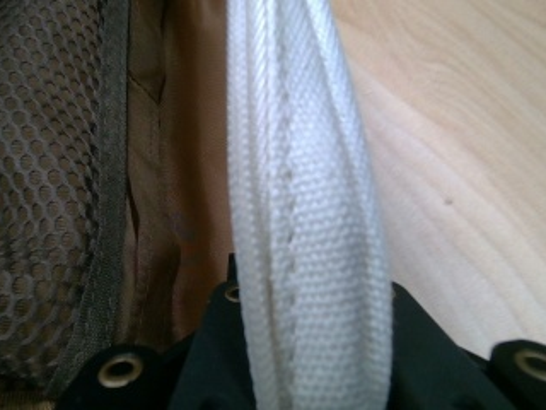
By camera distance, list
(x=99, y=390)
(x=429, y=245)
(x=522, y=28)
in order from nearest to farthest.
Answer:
(x=99, y=390) < (x=429, y=245) < (x=522, y=28)

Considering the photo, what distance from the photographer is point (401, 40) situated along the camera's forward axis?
9.54 inches

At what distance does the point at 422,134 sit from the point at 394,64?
53 millimetres

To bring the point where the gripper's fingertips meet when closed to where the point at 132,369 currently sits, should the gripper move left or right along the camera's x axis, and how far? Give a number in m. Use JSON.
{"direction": "left", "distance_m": 0.027}

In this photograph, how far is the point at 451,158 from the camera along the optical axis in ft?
0.672

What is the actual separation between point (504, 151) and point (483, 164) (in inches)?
0.57

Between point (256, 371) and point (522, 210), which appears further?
point (522, 210)

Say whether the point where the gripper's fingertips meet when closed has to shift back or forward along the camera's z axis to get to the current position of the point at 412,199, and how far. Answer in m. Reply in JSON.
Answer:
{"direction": "forward", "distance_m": 0.084}

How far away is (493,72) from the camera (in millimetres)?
226

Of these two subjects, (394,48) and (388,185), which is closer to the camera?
(388,185)

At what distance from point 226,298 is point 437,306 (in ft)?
0.429

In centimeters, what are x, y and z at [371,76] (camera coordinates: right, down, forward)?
(6.0, -8.0, 23.2)

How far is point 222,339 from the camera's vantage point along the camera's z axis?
66 mm

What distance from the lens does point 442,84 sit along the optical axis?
0.738 ft

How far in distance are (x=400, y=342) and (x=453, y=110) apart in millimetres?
189

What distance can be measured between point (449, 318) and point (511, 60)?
0.531ft

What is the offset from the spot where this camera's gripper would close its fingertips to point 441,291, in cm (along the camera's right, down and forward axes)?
(7.5, 3.4, 6.4)

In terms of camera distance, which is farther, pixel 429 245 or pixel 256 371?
pixel 429 245

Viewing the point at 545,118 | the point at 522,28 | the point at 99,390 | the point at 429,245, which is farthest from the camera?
the point at 522,28

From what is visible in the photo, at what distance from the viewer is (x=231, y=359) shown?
62 mm

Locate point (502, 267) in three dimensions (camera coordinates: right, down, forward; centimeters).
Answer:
(10.8, 2.9, 17.9)

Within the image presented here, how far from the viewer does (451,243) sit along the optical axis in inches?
7.29

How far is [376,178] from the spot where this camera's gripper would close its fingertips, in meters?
0.106

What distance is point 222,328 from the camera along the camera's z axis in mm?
69

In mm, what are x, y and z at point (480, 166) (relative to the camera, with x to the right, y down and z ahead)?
(110, -20, 201)

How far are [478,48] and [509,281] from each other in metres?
0.145

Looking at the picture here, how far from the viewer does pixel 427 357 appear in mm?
61
